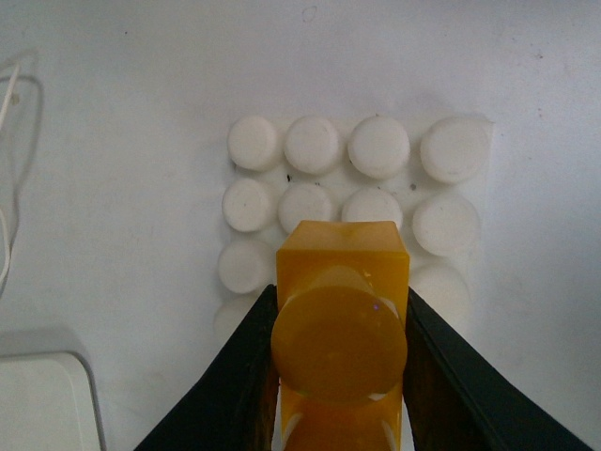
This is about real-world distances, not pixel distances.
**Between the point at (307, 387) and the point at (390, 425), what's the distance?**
2.5 cm

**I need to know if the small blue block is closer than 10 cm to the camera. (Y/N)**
The camera can't see the small blue block from here.

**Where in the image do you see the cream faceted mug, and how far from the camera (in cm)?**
The camera can't see the cream faceted mug from here.

